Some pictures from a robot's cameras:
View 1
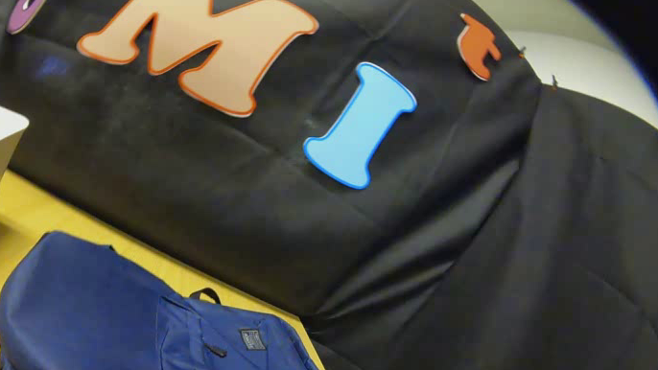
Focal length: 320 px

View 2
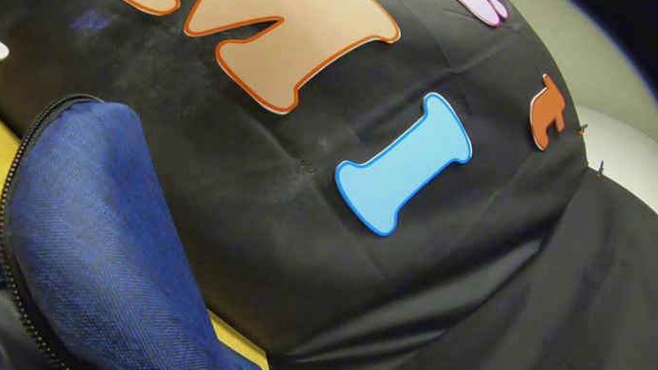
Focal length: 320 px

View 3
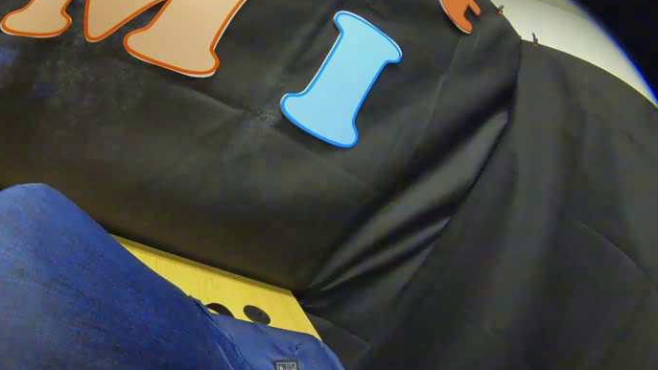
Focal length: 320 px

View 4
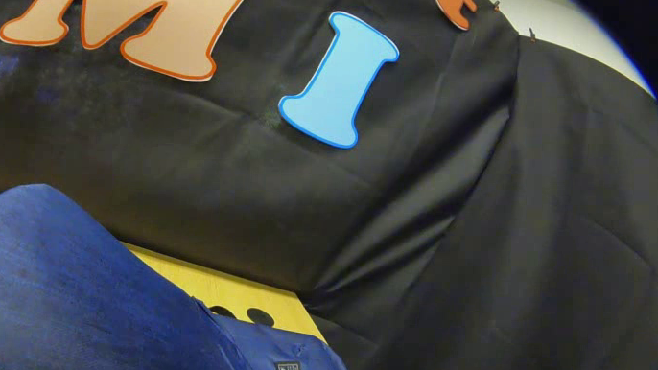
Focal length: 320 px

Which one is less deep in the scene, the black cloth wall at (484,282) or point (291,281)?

Point (291,281)

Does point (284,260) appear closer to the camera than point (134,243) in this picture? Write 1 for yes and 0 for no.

0

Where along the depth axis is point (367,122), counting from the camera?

59.9 centimeters

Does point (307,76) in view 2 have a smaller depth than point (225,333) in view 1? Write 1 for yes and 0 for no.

0

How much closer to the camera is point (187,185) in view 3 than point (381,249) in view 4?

24.3 centimeters

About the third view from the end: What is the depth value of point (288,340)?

54.4 centimeters

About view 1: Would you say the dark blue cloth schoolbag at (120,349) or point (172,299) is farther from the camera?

Point (172,299)

